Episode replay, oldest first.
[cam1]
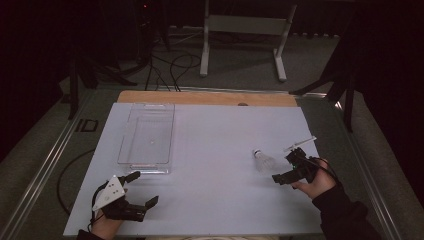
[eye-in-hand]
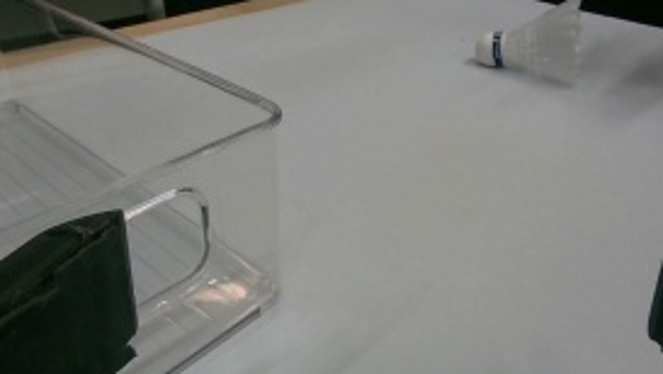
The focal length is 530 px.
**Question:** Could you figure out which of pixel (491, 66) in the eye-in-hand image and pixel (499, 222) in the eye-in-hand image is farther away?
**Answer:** Pixel (491, 66) in the eye-in-hand image.

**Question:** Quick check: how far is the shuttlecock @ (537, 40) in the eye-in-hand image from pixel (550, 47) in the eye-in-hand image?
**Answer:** 1.1 centimetres.

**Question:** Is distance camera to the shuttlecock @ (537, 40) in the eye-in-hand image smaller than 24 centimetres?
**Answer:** No.

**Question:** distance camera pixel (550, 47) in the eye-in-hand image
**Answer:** 41.2 centimetres.

